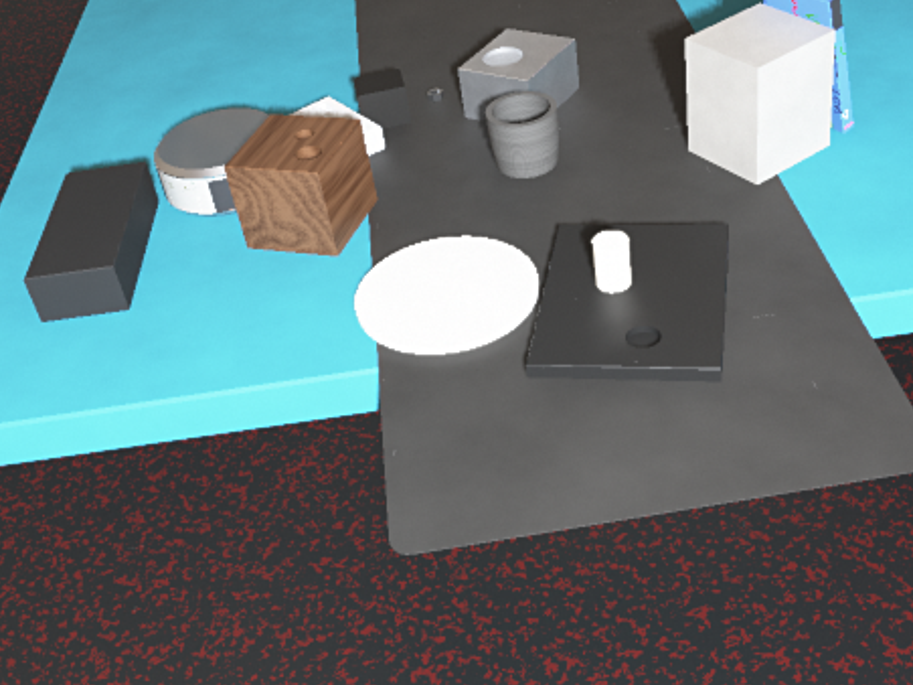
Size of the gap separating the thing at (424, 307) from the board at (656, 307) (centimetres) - 0.5 centimetres
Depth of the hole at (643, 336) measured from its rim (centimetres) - 0.4 centimetres
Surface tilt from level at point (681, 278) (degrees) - 0°
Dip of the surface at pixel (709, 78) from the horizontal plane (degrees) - 90°
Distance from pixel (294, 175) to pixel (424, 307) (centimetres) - 11.0 centimetres
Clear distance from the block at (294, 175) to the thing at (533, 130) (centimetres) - 7.6 centimetres
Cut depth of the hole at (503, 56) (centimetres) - 0.3 centimetres
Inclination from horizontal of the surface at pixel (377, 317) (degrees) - 0°
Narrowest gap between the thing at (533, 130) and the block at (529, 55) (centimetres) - 1.7 centimetres
